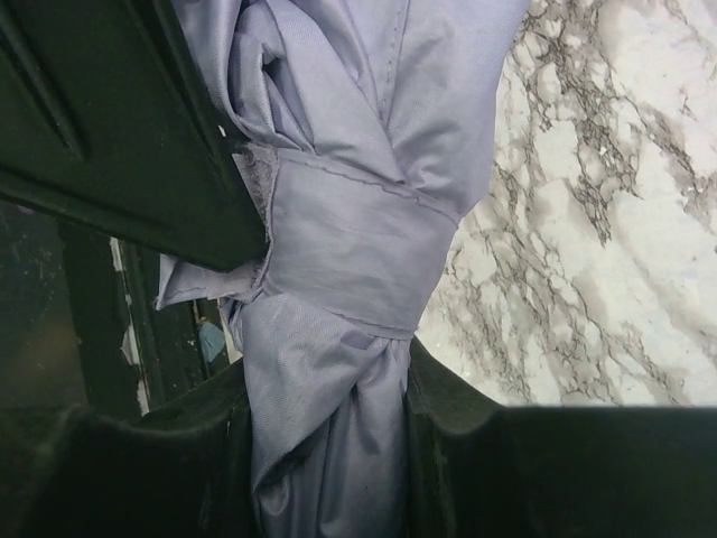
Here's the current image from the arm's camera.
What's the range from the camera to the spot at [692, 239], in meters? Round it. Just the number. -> 0.41
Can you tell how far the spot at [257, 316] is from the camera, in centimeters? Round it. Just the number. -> 8
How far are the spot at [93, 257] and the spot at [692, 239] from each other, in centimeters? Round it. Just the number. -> 59
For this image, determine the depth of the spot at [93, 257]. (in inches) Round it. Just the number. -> 18
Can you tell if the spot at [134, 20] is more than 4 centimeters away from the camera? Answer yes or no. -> yes
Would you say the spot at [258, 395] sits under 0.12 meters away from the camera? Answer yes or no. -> yes
